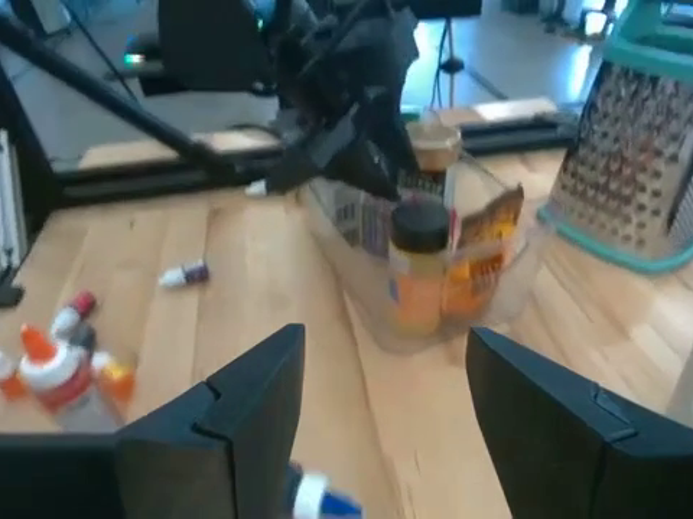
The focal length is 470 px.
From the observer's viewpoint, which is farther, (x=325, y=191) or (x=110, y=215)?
(x=110, y=215)

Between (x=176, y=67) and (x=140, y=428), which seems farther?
(x=176, y=67)

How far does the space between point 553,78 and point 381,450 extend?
3.63m

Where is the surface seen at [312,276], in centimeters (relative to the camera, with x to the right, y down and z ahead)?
(-3.4, 1.7, 47.3)

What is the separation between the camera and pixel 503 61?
3691 mm

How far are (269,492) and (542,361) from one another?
0.05 meters

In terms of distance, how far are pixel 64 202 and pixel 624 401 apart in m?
0.66

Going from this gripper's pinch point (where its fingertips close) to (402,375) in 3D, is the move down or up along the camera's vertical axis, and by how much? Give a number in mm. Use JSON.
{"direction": "down", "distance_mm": 74}

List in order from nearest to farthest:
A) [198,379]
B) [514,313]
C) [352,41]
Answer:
[352,41] → [198,379] → [514,313]

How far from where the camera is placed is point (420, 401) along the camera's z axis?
35.5 centimetres

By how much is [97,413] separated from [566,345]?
0.36 metres

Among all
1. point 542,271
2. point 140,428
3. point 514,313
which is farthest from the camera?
point 542,271

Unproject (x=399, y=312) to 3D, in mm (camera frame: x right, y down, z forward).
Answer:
(43, 43, 386)

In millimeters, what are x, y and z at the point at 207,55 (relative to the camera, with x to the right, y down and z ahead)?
(-82, -121, 277)

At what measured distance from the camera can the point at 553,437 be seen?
69 mm

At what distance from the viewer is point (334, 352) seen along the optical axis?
1.298ft

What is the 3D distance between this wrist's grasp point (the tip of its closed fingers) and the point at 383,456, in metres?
0.24

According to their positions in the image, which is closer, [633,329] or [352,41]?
[352,41]

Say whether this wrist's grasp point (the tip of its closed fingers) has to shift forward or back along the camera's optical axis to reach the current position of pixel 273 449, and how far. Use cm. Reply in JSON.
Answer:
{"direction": "back", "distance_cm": 3.0}

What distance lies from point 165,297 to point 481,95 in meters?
3.12

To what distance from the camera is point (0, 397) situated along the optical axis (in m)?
0.38

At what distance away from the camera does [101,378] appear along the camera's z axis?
1.209 feet

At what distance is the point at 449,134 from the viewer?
0.45 m

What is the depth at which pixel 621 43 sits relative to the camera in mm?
408

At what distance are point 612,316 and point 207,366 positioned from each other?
0.36m

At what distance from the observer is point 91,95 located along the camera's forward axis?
20.20 inches

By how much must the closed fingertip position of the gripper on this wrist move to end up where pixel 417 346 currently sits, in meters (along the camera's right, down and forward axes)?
(0.049, 0.055, 0.287)
